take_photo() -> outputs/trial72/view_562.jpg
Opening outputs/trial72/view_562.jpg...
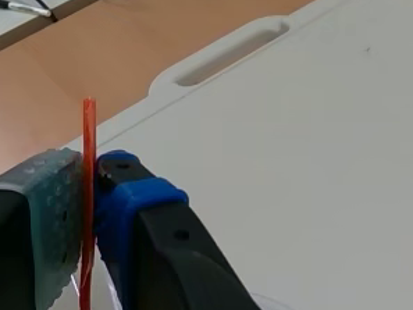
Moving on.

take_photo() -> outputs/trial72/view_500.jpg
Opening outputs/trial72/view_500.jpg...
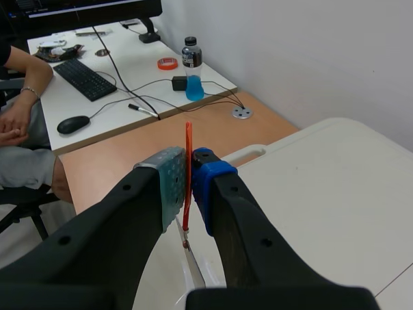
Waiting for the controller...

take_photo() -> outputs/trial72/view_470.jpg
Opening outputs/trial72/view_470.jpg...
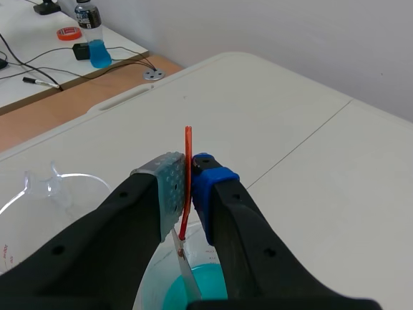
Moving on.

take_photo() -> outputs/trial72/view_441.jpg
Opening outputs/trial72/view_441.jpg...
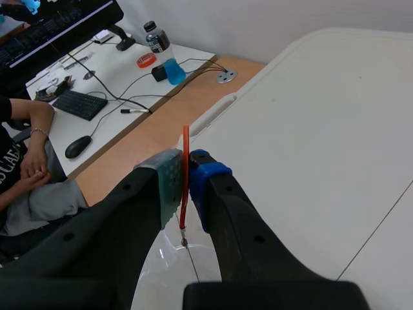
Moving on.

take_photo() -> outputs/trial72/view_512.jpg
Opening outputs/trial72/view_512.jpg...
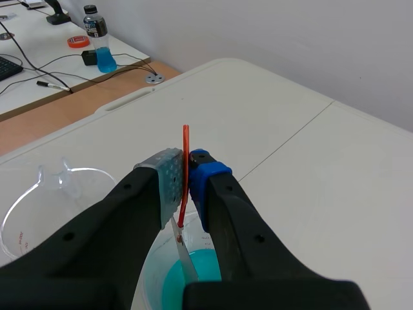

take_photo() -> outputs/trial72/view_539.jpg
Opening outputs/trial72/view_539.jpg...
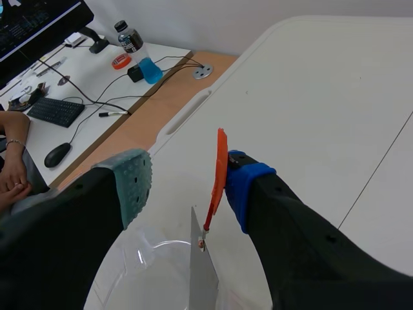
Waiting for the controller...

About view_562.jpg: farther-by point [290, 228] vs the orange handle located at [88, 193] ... 7.7 in
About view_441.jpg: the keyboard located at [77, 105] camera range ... 43.4 in
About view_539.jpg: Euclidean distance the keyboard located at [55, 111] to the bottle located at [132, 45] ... 19.8 in
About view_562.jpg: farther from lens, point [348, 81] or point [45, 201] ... point [348, 81]
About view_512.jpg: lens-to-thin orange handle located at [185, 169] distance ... 5.0 in
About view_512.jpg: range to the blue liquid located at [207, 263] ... 9.6 in
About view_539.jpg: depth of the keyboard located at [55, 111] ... 41.7 in
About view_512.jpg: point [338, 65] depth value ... 21.6 in
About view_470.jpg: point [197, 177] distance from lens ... 4.6 in
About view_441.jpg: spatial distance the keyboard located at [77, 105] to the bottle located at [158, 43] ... 20.5 in
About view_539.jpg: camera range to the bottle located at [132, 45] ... 32.1 in
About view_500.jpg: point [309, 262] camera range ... 13.4 in
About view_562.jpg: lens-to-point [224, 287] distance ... 3.0 in
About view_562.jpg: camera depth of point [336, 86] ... 15.3 in
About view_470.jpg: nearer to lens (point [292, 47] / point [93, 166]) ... point [93, 166]
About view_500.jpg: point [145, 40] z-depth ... 56.1 in
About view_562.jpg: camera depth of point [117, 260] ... 4.2 in
